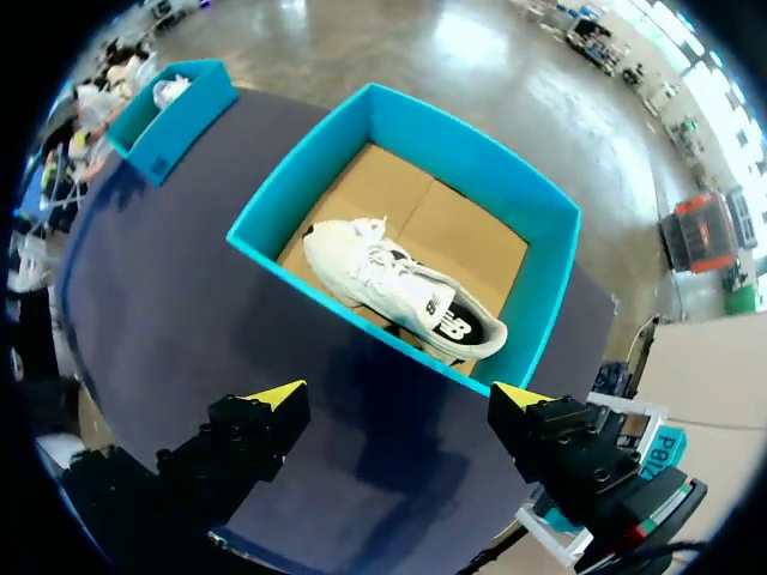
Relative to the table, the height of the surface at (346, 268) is 8.1 centimetres.
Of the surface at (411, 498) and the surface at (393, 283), the surface at (393, 283) is higher.
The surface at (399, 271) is 10.1 centimetres above the table.
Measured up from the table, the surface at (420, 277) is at 9.8 centimetres.
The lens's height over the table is 37.6 centimetres.
